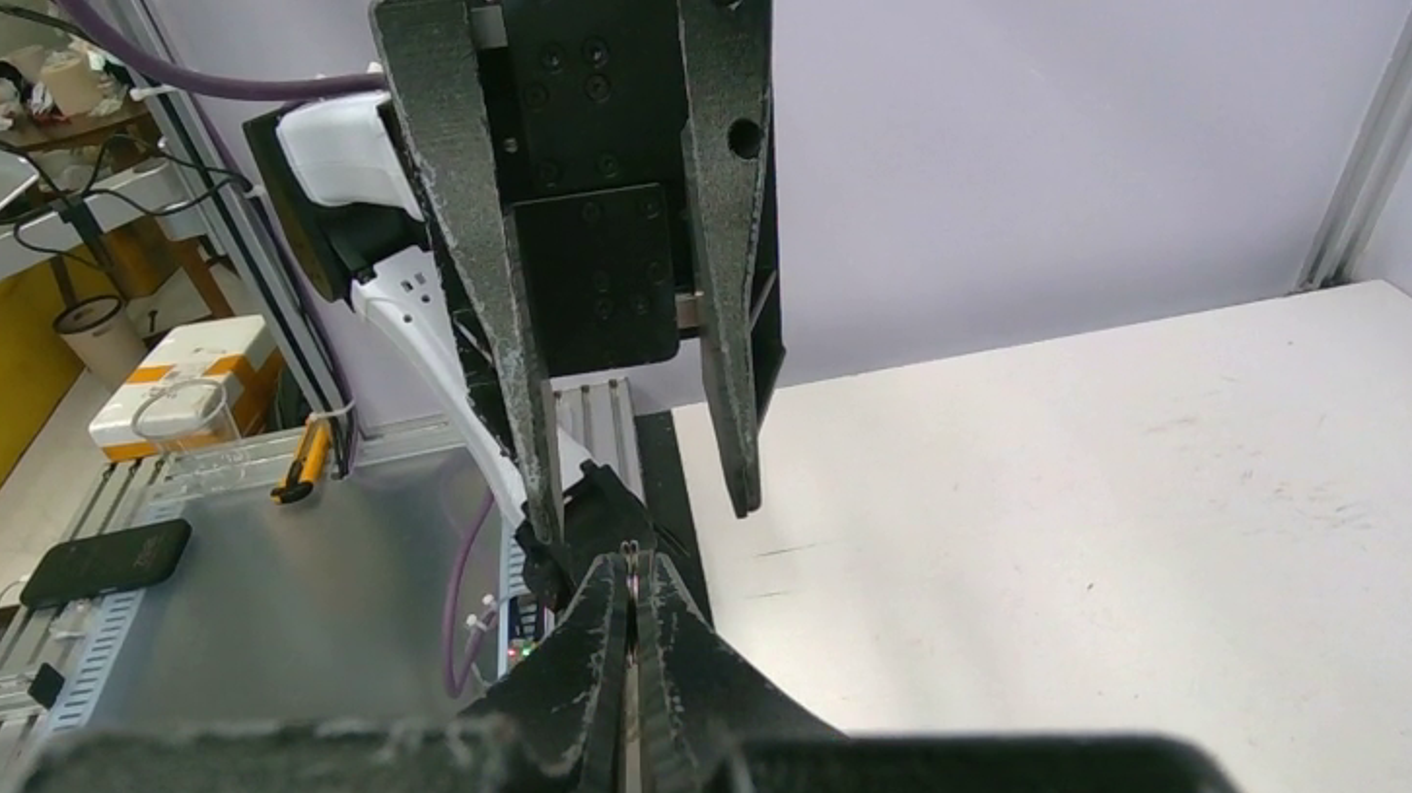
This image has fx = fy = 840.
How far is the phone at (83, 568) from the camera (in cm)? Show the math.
Real size ≈ 15.9 cm
Edge pixels: (28, 581), (186, 546)
Size in pixels = √((186 − 28)² + (581 − 546)²) = 162 px
Depth = focal length × real size / size in pixels = 840 × 15.9 / 162 = 82.4 cm
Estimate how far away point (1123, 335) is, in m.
0.808
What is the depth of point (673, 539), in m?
0.702
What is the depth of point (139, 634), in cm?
72.6
